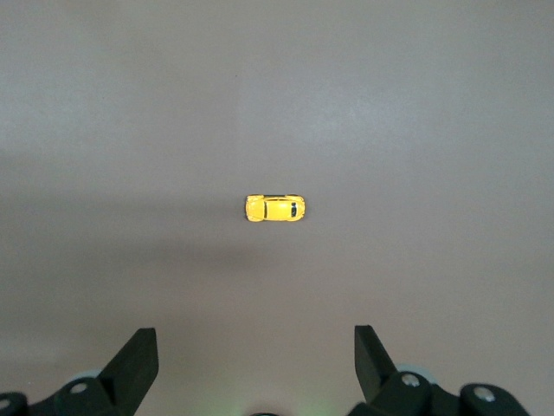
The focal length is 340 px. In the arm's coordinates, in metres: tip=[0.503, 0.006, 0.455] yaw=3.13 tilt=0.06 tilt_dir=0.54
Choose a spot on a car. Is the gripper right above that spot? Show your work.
Car: at (274, 208)
Going straight down, the gripper lands at: (282, 208)
Gap right in the picture ≈ -0.014 m
Gap up in the picture ≈ 0.000 m
Picture right, in the arm's axes = (cos(yaw), sin(yaw)) = (cos(3.13), sin(3.13)) = (-1.000, 0.012)
Picture up, in the arm's axes = (-sin(yaw), cos(yaw)) = (-0.012, -1.000)
Move = gap right × picture right + gap up × picture up = -0.014 × (-1.000, 0.012) + 0.000 × (-0.012, -1.000) = (0.014, 0.000) m
New position = tip + move = (0.503, 0.006) + (0.014, 0.000) = (0.517, 0.006) m
Distance to move = √(0.014² + 0.000²) = 0.014 m
Lined up (within 0.02 m)? 0.014 < 0.02, so yes
